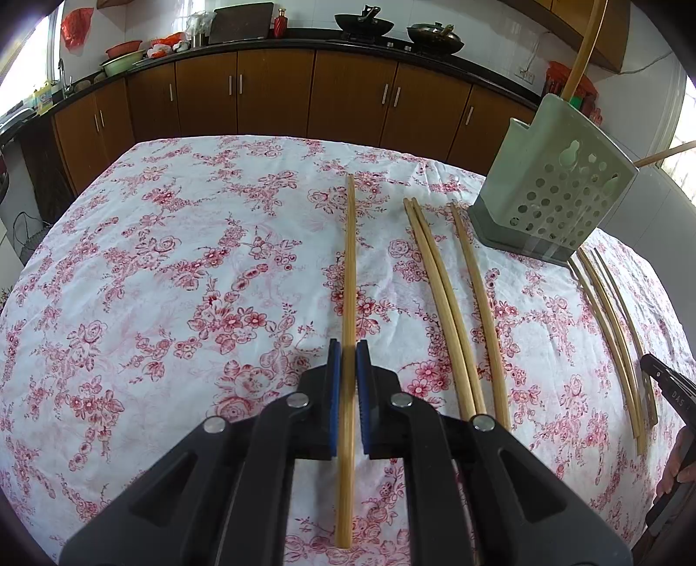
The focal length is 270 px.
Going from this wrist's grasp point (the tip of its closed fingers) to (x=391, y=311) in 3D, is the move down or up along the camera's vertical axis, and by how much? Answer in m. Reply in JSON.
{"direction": "up", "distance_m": 0.020}

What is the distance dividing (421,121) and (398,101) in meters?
0.154

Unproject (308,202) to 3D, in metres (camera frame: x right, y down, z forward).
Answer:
(-0.030, -0.063, 0.198)

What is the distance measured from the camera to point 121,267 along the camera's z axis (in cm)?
13.3

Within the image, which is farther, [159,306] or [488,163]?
[488,163]

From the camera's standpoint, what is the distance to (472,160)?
1214 millimetres

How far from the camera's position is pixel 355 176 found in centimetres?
23.5

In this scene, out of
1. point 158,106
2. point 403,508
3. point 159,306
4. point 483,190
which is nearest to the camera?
point 403,508

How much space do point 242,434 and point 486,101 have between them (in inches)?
57.79

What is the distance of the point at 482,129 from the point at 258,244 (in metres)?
1.400

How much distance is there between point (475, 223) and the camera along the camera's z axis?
8.53 inches

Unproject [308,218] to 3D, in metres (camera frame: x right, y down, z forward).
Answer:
(-0.027, -0.047, 0.186)

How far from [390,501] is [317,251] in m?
0.145

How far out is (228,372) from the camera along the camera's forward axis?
0.363 ft

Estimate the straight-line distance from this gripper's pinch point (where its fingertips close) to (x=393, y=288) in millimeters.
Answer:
50

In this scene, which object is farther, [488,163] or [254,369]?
[488,163]

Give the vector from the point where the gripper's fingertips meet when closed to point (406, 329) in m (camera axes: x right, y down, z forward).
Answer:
(0.033, -0.010, 0.011)

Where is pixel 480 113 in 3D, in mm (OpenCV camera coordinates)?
(663, -843, 998)

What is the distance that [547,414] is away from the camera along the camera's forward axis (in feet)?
0.376

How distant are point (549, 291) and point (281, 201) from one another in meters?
0.237

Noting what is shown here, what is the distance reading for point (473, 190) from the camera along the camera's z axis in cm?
26.4

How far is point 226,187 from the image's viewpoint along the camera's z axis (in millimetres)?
199

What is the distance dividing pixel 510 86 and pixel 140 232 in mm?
2111

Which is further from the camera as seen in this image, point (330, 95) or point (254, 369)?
point (330, 95)

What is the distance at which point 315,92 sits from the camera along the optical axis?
997 mm

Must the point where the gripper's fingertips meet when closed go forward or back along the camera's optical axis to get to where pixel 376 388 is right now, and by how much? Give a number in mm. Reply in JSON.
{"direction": "back", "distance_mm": 46}

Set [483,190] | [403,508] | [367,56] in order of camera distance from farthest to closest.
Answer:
[367,56] → [483,190] → [403,508]
